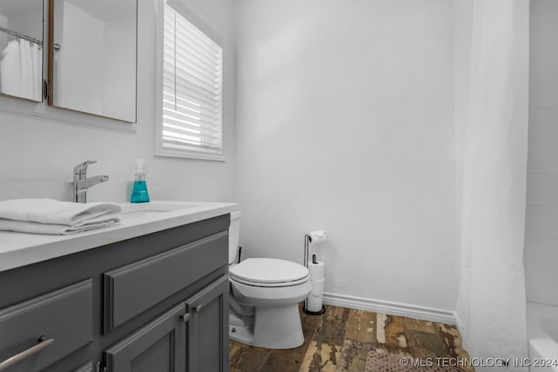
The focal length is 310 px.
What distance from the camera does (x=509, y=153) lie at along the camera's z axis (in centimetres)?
138

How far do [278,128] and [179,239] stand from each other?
1.56 metres

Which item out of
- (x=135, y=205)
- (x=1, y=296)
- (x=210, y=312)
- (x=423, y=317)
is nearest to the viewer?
(x=1, y=296)

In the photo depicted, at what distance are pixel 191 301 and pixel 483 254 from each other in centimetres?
133

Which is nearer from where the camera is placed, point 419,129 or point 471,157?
point 471,157

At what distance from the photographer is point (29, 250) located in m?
0.54

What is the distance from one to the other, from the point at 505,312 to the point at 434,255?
0.65m

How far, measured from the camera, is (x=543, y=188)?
163 centimetres

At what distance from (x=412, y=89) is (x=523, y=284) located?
1295mm

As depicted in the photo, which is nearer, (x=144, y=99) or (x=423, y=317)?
(x=144, y=99)

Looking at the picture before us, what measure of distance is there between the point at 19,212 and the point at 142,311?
1.20 ft

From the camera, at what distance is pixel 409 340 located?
178 cm

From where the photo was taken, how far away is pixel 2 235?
0.64 metres

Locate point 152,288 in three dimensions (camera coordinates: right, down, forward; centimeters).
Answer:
(-35, 28, 84)

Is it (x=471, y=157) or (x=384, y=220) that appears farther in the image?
(x=384, y=220)

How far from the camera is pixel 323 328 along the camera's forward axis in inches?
75.2

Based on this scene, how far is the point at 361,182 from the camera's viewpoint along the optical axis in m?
2.16

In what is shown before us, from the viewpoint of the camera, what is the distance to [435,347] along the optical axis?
1.70 meters

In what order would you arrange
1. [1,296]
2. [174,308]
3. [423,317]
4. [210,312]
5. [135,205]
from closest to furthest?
1. [1,296]
2. [174,308]
3. [210,312]
4. [135,205]
5. [423,317]

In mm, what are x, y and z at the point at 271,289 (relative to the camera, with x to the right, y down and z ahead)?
(-37, 544, 1607)

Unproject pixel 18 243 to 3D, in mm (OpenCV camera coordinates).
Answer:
(-474, 105, 557)

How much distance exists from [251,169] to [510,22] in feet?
5.79

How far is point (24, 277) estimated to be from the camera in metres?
0.54
